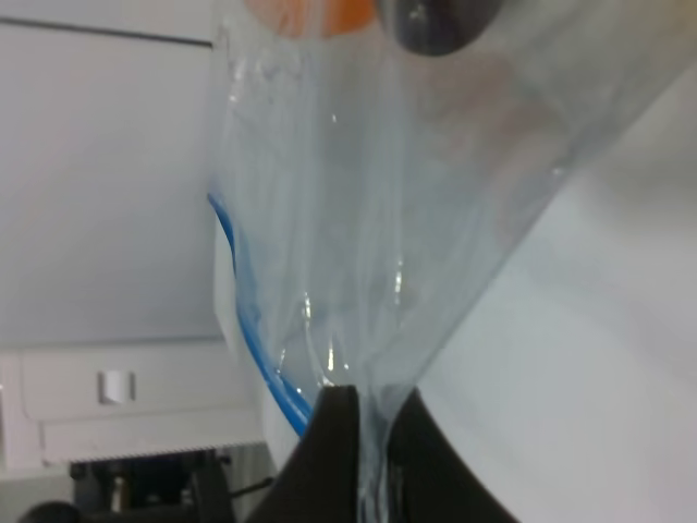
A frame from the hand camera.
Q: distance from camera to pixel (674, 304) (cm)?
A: around 14.3 centimetres
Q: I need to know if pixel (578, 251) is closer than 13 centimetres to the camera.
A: no
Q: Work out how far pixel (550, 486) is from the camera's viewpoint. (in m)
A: around 0.084 metres
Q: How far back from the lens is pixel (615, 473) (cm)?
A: around 16.0 centimetres
